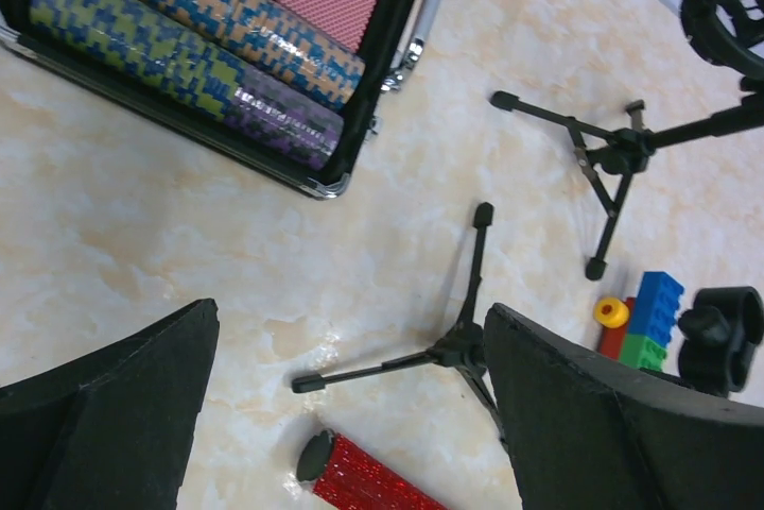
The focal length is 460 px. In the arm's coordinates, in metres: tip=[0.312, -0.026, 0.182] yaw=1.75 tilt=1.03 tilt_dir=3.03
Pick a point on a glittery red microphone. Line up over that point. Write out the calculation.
Glittery red microphone: pixel (356, 483)
Spot straight below the gripper: (237, 306)
Offset right in the picture ≈ 0.071 m
Offset up in the picture ≈ -0.112 m
Picture right, in the arm's axes = (cos(yaw), sin(yaw)) = (cos(1.75), sin(1.75)) = (-0.178, 0.984)
Picture up, in the arm's axes = (-sin(yaw), cos(yaw)) = (-0.984, -0.178)
Move = offset right * picture right + offset up * picture up = 0.071 * (-0.178, 0.984) + (-0.112) * (-0.984, -0.178) = (0.098, 0.090) m
Goal = tip + move = (0.312, -0.026) + (0.098, 0.090) = (0.410, 0.064) m
Distance to move = sqrt(0.098^2 + 0.090^2) = 0.133 m
Lined up already (within 0.02 m)? 0.133 >= 0.02, so no
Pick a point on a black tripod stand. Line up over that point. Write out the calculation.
Black tripod stand: pixel (458, 351)
Spot straight below the gripper: (237, 306)
Offset right in the picture ≈ 0.149 m
Offset up in the picture ≈ -0.031 m
Picture right, in the arm's axes = (cos(yaw), sin(yaw)) = (cos(1.75), sin(1.75)) = (-0.178, 0.984)
Picture up, in the arm's axes = (-sin(yaw), cos(yaw)) = (-0.984, -0.178)
Move = offset right * picture right + offset up * picture up = 0.149 * (-0.178, 0.984) + (-0.031) * (-0.984, -0.178) = (0.004, 0.152) m
Goal = tip + move = (0.312, -0.026) + (0.004, 0.152) = (0.316, 0.126) m
Distance to move = sqrt(0.004^2 + 0.152^2) = 0.152 m
Lined up already (within 0.02 m)? 0.152 >= 0.02, so no
